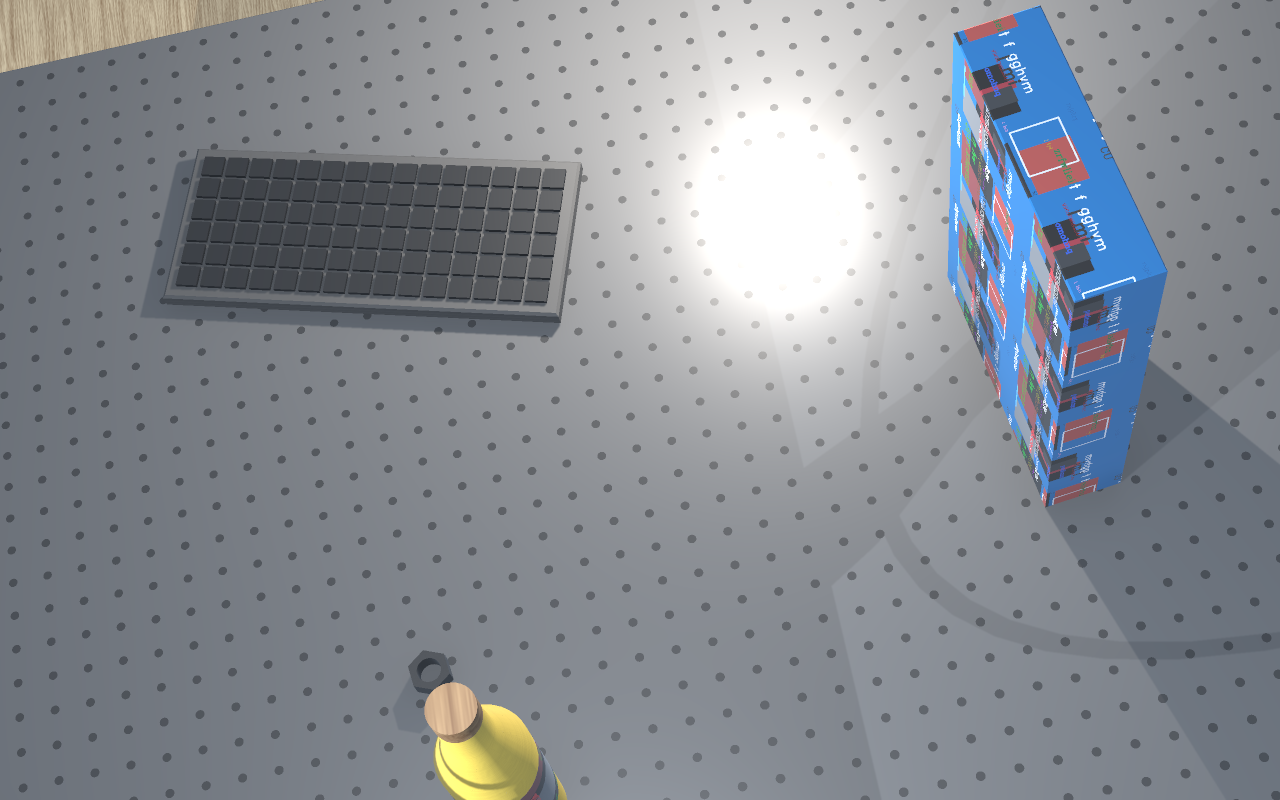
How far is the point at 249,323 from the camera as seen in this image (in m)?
1.540

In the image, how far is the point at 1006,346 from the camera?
1355 mm

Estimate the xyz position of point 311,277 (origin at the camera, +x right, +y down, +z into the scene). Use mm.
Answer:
(-243, -90, 1530)

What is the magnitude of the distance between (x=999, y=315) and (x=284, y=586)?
0.526 meters

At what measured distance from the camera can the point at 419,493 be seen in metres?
1.464

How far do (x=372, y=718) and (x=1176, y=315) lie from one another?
0.622 metres

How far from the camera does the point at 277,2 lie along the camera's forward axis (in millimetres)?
2748

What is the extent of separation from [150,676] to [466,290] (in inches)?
13.88

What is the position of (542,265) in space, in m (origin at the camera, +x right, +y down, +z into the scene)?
(-0.071, -0.098, 1.510)

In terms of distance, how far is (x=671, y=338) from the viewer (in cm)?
149.2

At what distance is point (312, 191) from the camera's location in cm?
156.2

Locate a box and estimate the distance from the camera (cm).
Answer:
(1048, 255), 115.7 cm

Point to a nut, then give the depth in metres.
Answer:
(423, 663), 1.402 metres

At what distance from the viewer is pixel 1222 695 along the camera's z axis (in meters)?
1.334

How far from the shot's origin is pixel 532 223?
1527 millimetres

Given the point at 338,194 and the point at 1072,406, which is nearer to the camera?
the point at 1072,406

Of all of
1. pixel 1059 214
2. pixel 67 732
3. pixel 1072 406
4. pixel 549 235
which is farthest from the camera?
pixel 549 235

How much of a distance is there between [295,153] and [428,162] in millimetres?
105

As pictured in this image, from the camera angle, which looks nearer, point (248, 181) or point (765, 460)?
point (765, 460)
